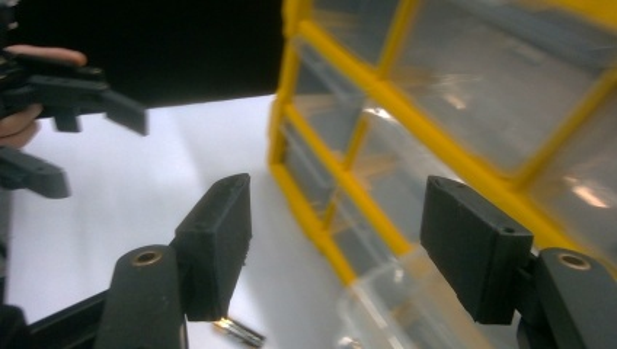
When you look at this photo, can you tell me which of the two, the yellow organizer located at (450, 137) or the battery located at (240, 332), is positioned farther away from the camera that took it?
=> the battery
When you look at this photo, can you tell me which of the two, the spot at (170, 173) or the spot at (501, 21), is positioned farther away from the camera that took it?
=> the spot at (170, 173)
When you look at this photo, can you tell me which of the two, the spot at (524, 93) or the spot at (159, 188), is positioned farther away from the camera that took it?
=> the spot at (159, 188)
